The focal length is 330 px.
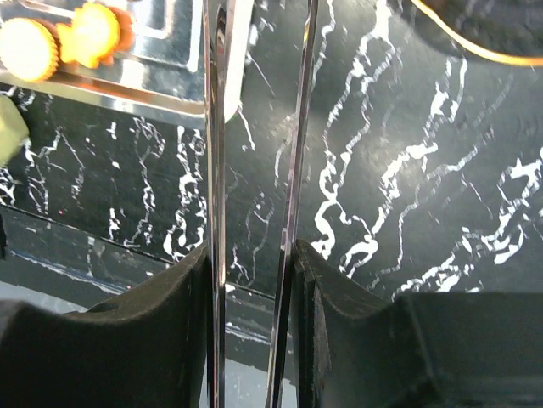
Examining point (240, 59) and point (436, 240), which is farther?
point (436, 240)

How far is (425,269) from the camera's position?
31.7cm

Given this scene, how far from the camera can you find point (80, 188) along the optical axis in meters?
0.35

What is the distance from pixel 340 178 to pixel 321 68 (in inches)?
3.63

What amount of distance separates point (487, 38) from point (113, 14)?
0.27 m

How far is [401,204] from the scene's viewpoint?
29.2 cm

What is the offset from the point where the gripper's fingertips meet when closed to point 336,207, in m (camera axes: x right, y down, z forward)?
(0.067, -0.016, 0.155)

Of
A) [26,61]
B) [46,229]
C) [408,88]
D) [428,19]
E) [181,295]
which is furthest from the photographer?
[46,229]

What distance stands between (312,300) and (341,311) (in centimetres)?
2.0

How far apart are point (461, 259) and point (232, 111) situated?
246mm

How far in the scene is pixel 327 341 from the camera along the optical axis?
63 millimetres

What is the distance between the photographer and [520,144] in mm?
253

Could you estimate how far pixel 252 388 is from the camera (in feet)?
1.47

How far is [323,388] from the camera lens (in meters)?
0.07

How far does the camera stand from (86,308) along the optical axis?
0.43 m

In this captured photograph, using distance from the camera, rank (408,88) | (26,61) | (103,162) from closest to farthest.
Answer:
(408,88) < (26,61) < (103,162)

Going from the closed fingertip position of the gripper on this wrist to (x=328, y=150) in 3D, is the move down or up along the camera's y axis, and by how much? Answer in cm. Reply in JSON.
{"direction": "up", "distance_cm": 6.4}

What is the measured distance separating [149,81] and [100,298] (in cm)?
28.4

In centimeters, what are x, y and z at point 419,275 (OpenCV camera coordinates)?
(14.3, 6.6, 32.2)

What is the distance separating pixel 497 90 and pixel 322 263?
22.2 centimetres

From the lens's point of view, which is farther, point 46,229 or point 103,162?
point 46,229

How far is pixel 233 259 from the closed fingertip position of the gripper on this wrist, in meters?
0.21

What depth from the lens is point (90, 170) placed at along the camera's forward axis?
0.34 meters

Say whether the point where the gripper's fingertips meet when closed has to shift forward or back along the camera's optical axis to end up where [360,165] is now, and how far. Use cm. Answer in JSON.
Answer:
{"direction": "forward", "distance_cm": 13.3}

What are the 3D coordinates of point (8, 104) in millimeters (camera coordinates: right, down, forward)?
(-242, -94, 303)

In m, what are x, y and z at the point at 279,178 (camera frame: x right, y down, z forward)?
(0.007, -0.026, 0.301)

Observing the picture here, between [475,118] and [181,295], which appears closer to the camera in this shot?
[181,295]
